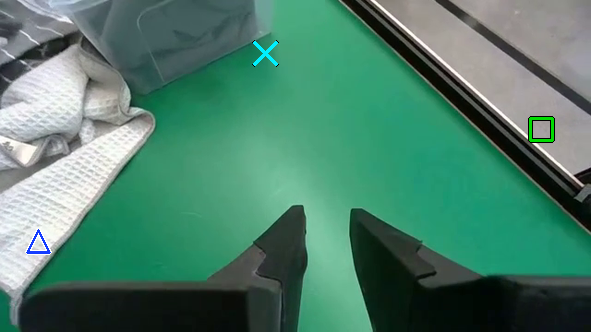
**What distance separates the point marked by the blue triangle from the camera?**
Around 301mm.

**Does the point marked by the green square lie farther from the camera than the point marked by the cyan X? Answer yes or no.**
yes

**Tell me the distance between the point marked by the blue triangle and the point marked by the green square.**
About 1905mm apart.

